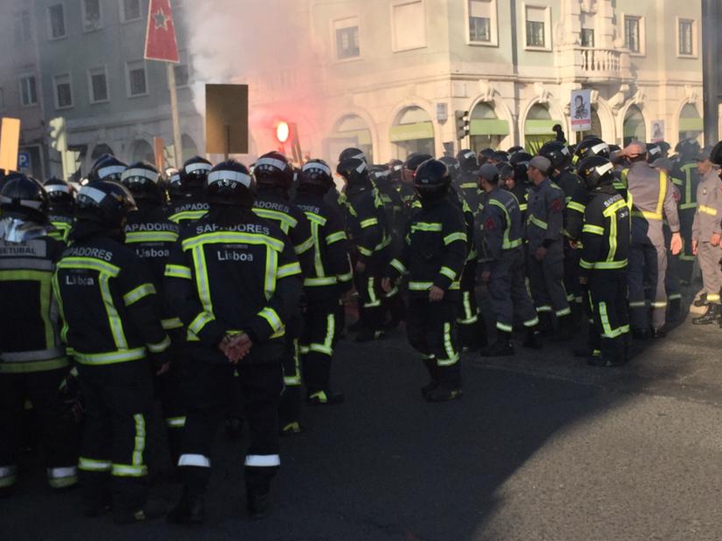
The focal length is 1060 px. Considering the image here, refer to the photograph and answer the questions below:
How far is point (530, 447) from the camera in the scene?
6.21m

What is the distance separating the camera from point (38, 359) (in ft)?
18.9

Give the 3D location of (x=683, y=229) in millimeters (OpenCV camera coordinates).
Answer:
(3661, -455, 12120)

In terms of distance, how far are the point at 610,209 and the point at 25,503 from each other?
16.0 ft

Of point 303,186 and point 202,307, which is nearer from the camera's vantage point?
point 202,307

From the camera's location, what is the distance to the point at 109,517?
5460 mm

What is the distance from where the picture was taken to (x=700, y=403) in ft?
23.2

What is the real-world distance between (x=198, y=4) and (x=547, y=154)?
79.3 feet

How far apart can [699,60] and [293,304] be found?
132 feet

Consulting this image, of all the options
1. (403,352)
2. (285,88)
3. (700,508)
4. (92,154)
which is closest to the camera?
(700,508)

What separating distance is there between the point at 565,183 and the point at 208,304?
5814 millimetres

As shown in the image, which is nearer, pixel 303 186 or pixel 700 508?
pixel 700 508

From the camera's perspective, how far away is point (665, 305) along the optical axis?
390 inches

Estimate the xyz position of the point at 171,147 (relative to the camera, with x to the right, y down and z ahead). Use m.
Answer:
(-6.72, -4.33, 37.75)

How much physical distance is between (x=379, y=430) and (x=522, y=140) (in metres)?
29.3

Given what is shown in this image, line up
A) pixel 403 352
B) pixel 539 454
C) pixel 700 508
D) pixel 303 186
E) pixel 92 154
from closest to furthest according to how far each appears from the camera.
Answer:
1. pixel 700 508
2. pixel 539 454
3. pixel 303 186
4. pixel 403 352
5. pixel 92 154

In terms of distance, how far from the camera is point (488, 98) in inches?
1343

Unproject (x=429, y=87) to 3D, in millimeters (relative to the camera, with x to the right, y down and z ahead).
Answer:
(2092, -5614, 32999)

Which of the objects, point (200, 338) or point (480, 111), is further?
point (480, 111)

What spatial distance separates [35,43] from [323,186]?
38404mm

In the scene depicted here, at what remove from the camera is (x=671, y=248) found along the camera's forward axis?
9986 mm

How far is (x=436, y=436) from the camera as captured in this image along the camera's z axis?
21.7 ft

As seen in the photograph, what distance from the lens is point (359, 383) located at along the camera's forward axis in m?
8.60
